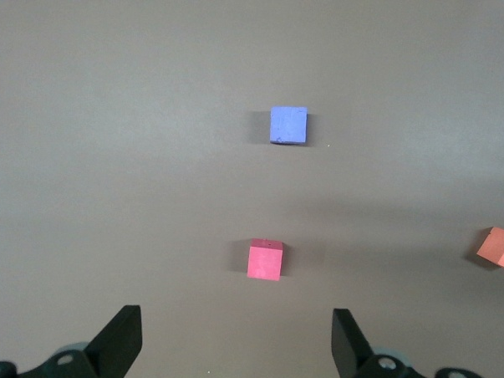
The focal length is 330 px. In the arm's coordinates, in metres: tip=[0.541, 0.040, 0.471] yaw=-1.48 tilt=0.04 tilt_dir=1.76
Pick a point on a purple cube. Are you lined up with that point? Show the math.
Purple cube: pixel (288, 125)
Spot straight below the gripper: (262, 213)
Gap right in the picture ≈ 0.049 m
Gap up in the picture ≈ 0.159 m
Picture right, in the arm's axes = (cos(yaw), sin(yaw)) = (cos(-1.48), sin(-1.48)) = (0.091, -0.996)
Picture up, in the arm's axes = (-sin(yaw), cos(yaw)) = (0.996, 0.091)
Move = gap right × picture right + gap up × picture up = 0.049 × (0.091, -0.996) + 0.159 × (0.996, 0.091) = (0.163, -0.034) m
New position = tip + move = (0.541, 0.040) + (0.163, -0.034) = (0.704, 0.006) m
Length of the move = √(0.163² + (-0.034)²) = 0.167 m
Lined up (within 0.02 m)? 0.167 ≥ 0.02, so no
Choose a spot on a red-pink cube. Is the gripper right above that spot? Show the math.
Red-pink cube: pixel (265, 260)
Spot straight below the gripper: (262, 213)
Gap right in the picture ≈ 0.005 m
Gap up in the picture ≈ -0.079 m
Picture right, in the arm's axes = (cos(yaw), sin(yaw)) = (cos(-1.48), sin(-1.48)) = (0.091, -0.996)
Picture up, in the arm's axes = (-sin(yaw), cos(yaw)) = (0.996, 0.091)
Move = gap right × picture right + gap up × picture up = 0.005 × (0.091, -0.996) + (-0.079) × (0.996, 0.091) = (-0.078, -0.012) m
New position = tip + move = (0.541, 0.040) + (-0.078, -0.012) = (0.463, 0.028) m
Length of the move = √((-0.078)² + (-0.012)²) = 0.079 m
Lined up (within 0.02 m)? 0.079 ≥ 0.02, so no
